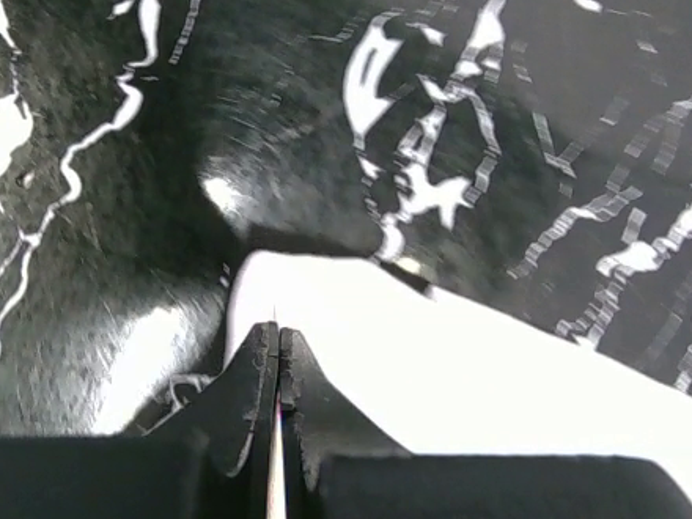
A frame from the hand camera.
How far from the camera would you say pixel [496, 63] is?
1. 304 millimetres 2. 166 millimetres
Answer: 2.
Q: distance between pixel [496, 63] and pixel [76, 354]?
1. 66 millimetres 2. 134 millimetres
Answer: 2.
depth from camera for pixel [76, 354]
1. 152 millimetres 2. 84 millimetres
Answer: 1.
Looking at this photo, what's the depth of pixel [576, 360]?
1. 112 millimetres 2. 219 millimetres
Answer: 2.
